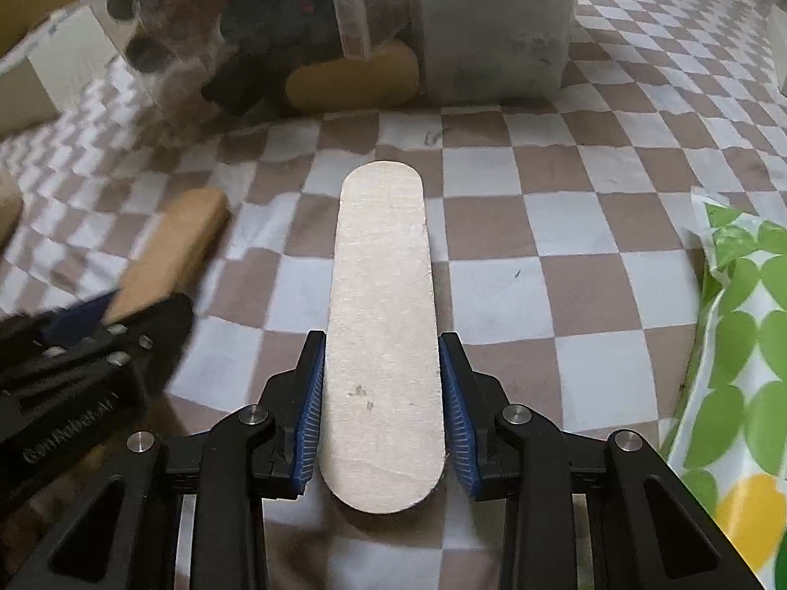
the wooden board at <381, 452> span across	3.4 cm.
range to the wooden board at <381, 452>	9.3 cm.
